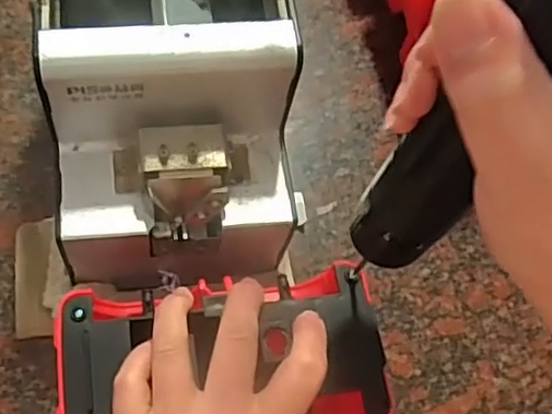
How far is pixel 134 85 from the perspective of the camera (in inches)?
12.38

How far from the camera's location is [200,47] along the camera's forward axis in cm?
31.0

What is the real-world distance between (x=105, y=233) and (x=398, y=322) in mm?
197

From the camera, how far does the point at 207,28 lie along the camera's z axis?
0.31 metres

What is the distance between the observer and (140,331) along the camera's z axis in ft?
1.02

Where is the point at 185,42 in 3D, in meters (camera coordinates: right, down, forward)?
(-0.044, -0.077, 0.309)

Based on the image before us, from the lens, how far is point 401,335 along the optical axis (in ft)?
1.39

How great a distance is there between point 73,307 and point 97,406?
48mm

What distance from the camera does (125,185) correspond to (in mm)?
344

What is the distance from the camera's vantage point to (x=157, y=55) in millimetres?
304

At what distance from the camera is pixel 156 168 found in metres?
0.33

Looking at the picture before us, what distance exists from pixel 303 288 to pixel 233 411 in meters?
0.09

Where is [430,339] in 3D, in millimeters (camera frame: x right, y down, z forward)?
(94, 83, 426)

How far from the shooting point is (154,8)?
13.38 inches

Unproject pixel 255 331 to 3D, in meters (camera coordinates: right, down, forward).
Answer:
(-0.011, 0.056, 0.297)
